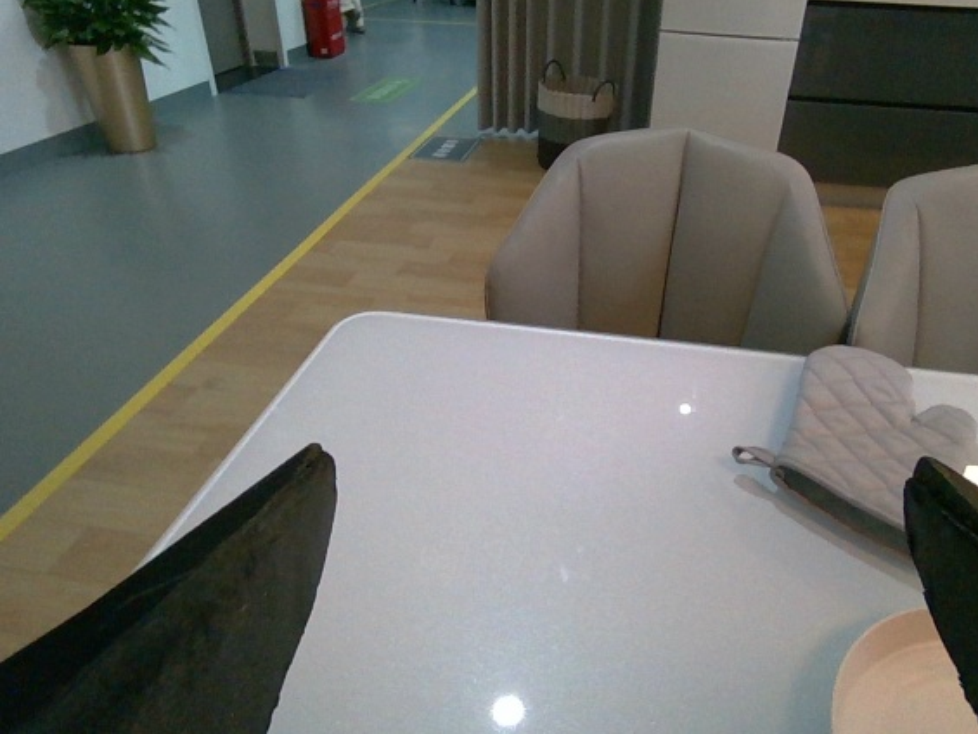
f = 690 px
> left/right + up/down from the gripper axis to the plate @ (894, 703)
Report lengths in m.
right 0.199 m, down 0.336 m
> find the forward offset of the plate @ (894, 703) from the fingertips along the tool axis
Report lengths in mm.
168 mm
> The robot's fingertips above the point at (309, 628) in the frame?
yes
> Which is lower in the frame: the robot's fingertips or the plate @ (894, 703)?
the plate @ (894, 703)
